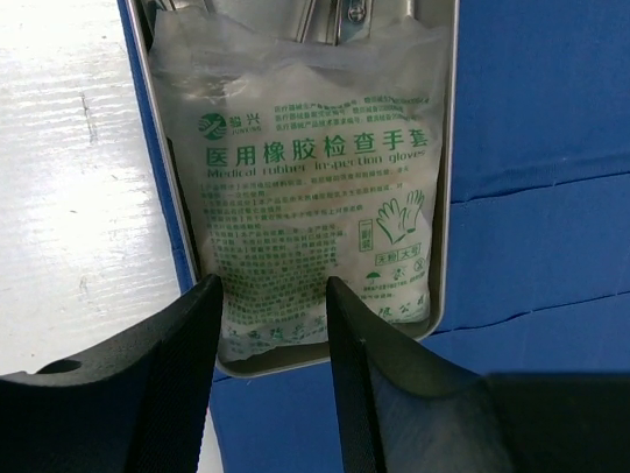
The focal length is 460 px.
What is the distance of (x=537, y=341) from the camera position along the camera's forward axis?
23.8cm

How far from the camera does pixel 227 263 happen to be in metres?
0.143

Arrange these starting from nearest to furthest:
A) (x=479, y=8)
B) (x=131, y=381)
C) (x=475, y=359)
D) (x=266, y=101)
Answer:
(x=131, y=381), (x=266, y=101), (x=479, y=8), (x=475, y=359)

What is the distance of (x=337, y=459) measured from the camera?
24.3cm

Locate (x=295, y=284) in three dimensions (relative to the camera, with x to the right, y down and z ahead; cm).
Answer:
(-0.6, 1.5, 14.6)

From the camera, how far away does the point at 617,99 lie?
7.32 inches

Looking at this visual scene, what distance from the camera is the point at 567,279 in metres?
0.223

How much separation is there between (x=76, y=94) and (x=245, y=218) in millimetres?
69

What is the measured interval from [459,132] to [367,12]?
0.058 metres

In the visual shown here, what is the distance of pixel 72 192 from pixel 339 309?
4.14 inches

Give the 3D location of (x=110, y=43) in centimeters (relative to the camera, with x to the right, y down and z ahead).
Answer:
(-6.4, -6.0, 13.8)

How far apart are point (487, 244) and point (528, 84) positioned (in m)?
0.067

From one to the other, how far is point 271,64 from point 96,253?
0.095 metres

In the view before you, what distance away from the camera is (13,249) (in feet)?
0.521

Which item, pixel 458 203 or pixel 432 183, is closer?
pixel 432 183

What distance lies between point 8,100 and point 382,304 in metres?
0.139

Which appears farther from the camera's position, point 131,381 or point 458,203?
point 458,203

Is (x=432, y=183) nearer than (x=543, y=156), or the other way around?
(x=432, y=183)

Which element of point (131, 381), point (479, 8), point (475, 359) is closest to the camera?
point (131, 381)

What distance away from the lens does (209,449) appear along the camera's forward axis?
0.221 m

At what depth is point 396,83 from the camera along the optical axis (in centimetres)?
13.8

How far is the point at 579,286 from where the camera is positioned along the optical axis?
0.745ft

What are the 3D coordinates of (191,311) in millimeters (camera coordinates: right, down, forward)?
(-29, 18, 106)
